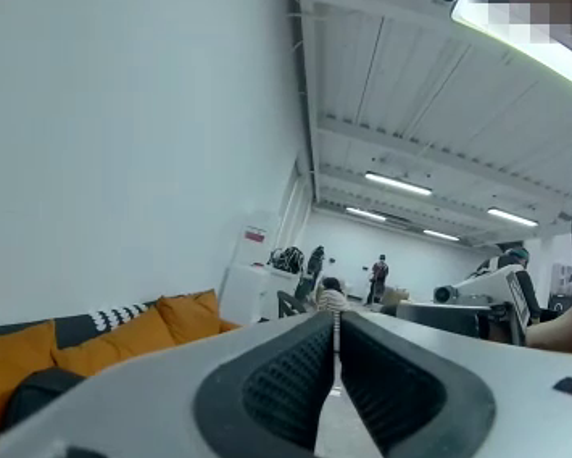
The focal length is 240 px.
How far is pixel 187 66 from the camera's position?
85.6cm

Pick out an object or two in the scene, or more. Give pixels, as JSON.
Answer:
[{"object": "backpack", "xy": [36, 397]}]

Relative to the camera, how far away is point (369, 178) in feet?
12.228

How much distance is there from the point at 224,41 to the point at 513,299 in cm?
137.3

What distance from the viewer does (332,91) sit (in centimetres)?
240.0

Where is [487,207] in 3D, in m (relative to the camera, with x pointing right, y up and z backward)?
(3.724, 0.309, -3.576)

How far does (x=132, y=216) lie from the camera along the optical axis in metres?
0.881

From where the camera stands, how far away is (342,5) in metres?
1.187

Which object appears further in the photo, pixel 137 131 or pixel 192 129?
pixel 192 129

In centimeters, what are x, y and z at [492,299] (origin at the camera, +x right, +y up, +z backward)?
(19.7, -7.7, -18.6)

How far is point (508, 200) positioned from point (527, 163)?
1.348 meters

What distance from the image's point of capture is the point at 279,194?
299.4 cm

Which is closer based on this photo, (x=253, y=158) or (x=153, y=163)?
(x=153, y=163)

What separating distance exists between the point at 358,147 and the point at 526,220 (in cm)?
337.3

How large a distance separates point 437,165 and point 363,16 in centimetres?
223.6

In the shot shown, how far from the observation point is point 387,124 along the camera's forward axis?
104.67 inches

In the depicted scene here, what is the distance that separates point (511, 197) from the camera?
3.051m

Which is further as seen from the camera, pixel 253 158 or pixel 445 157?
pixel 445 157
